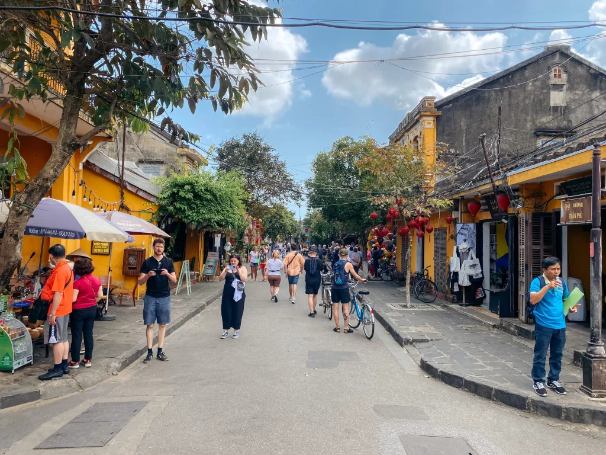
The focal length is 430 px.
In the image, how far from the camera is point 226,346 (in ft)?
26.8

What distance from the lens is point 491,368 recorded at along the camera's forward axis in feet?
21.6

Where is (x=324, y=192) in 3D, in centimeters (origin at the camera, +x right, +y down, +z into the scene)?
(133, -217, 2664)

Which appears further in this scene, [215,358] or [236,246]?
[236,246]

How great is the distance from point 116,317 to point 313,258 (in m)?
5.12

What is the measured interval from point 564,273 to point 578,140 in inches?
115

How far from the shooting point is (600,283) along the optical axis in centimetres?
557

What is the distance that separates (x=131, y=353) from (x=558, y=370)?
6.32m

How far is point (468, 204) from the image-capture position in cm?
1262

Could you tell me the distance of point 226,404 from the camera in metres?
5.03

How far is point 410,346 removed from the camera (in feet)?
27.3

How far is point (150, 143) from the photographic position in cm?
2269

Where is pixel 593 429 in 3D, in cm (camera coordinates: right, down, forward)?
(320, 222, 475)

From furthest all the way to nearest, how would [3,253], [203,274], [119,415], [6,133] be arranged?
[203,274], [6,133], [3,253], [119,415]

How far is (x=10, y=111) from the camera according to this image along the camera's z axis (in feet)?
20.6

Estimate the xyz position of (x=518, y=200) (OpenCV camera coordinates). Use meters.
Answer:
(4.87, -0.61, 9.80)

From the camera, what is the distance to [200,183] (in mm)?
15047

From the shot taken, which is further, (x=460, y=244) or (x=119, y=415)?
(x=460, y=244)

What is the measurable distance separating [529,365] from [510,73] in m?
15.9

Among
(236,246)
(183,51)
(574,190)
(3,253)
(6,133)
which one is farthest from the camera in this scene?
(236,246)

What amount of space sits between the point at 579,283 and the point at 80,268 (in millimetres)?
10151

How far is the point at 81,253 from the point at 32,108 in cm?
314
